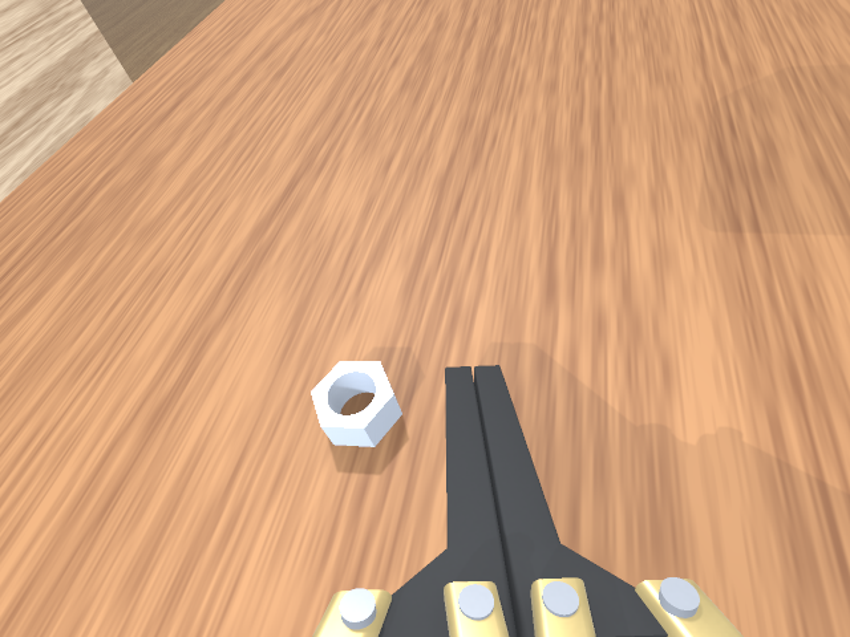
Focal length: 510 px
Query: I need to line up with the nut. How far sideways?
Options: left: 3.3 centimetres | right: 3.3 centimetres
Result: left: 3.3 centimetres
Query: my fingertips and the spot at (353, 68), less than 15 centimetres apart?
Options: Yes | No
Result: No
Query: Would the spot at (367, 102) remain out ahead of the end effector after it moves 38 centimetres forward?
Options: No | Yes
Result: No
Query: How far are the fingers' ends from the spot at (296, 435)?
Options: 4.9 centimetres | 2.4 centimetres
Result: 4.9 centimetres
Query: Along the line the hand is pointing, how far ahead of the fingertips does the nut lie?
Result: 1.1 centimetres
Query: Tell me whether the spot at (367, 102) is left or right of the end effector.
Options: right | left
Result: left
